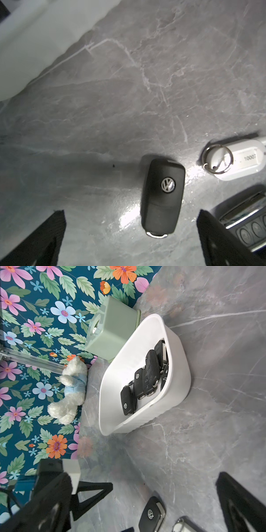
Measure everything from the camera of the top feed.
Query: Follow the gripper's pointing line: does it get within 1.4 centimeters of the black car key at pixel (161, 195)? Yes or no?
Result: no
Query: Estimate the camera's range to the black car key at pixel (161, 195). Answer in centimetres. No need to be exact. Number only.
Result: 13
